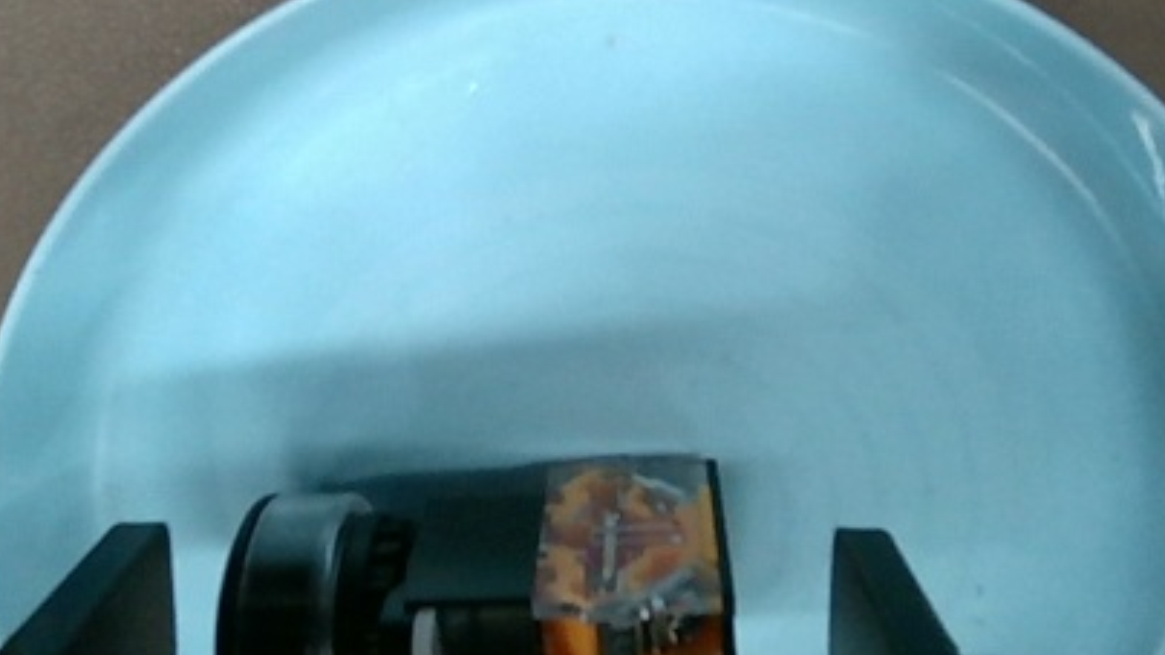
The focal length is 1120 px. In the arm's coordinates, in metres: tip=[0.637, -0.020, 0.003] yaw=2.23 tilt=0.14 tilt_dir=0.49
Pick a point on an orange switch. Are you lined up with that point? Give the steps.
Orange switch: at (563, 633)
Where the gripper would land: (501, 588)
Offset right in the image ≈ 0.011 m
Offset up in the image ≈ 0.011 m, after correcting for the viewing angle (in raw pixels, the point is below the landing spot)
Image right, in the arm's axes = (cos(yaw), sin(yaw)) = (cos(2.23), sin(2.23)) = (-0.612, 0.790)
Image up, in the arm's axes = (-sin(yaw), cos(yaw)) = (-0.790, -0.612)
Move = offset right * image right + offset up * image up = 0.011 * (-0.612, 0.790) + 0.011 * (-0.790, -0.612) = (-0.015, 0.002) m
Goal = tip + move = (0.637, -0.020) + (-0.015, 0.002) = (0.622, -0.018) m
Distance to move = sqrt((-0.015)^2 + 0.002^2) = 0.015 m
Lined up (within 0.02 m)? 0.015 < 0.02, so yes
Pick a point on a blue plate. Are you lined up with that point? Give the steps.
Blue plate: at (1079, 330)
Where the gripper would land: (501, 588)
Offset right in the image ≈ 0.080 m
Offset up in the image ≈ 0.041 m
Image right, in the arm's axes = (cos(yaw), sin(yaw)) = (cos(2.23), sin(2.23)) = (-0.612, 0.790)
Image up, in the arm's axes = (-sin(yaw), cos(yaw)) = (-0.790, -0.612)
Move = offset right * image right + offset up * image up = 0.080 * (-0.612, 0.790) + 0.041 * (-0.790, -0.612) = (-0.081, 0.038) m
Goal = tip + move = (0.637, -0.020) + (-0.081, 0.038) = (0.556, 0.018) m
Distance to move = sqrt((-0.081)^2 + 0.038^2) = 0.089 m
Lined up (within 0.02 m)? 0.089 >= 0.02, so no
